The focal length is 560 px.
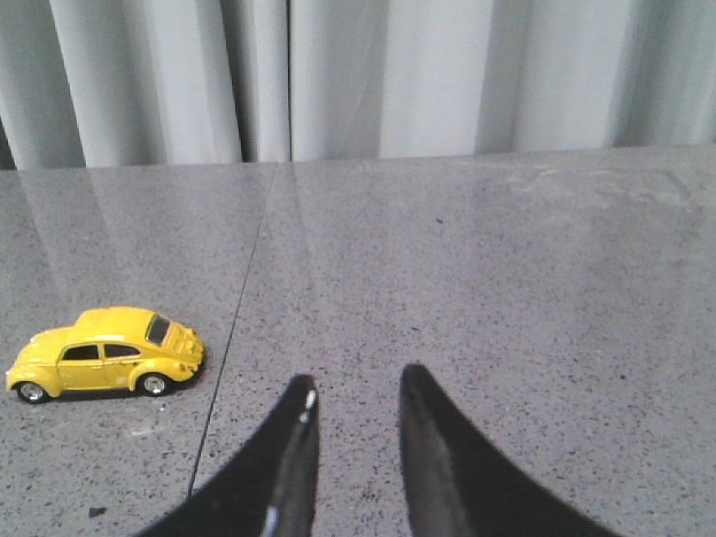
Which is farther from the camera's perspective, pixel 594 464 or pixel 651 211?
pixel 651 211

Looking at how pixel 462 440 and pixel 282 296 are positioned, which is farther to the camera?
pixel 282 296

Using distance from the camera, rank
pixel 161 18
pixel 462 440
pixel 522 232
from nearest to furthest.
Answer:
pixel 462 440, pixel 522 232, pixel 161 18

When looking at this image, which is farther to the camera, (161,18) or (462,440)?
(161,18)

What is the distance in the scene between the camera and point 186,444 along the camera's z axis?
298 mm

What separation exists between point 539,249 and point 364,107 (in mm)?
329

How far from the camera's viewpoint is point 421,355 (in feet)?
1.171

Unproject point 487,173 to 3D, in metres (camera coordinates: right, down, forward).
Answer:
(0.145, -0.106, 0.634)

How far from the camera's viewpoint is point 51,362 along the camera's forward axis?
31.9 cm

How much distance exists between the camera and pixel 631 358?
1.151 ft

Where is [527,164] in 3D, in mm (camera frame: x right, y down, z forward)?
(196, -120, 657)

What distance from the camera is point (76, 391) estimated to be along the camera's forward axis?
1.102ft

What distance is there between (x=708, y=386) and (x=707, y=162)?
42.0cm

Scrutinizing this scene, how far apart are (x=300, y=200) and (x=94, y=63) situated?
0.951ft

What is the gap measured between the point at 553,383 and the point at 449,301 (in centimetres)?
10.1

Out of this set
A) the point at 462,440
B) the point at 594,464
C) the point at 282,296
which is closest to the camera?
the point at 462,440

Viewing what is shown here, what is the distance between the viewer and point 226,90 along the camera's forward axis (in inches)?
25.57

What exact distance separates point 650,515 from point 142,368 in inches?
10.40

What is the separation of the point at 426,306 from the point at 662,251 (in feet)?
0.704

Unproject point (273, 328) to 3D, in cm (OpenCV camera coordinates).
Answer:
(-5.7, 4.1, 38.5)

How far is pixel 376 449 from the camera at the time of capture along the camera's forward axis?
0.959 ft

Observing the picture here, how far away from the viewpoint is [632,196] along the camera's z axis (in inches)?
22.45

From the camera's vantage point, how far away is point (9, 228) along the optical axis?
53.3cm
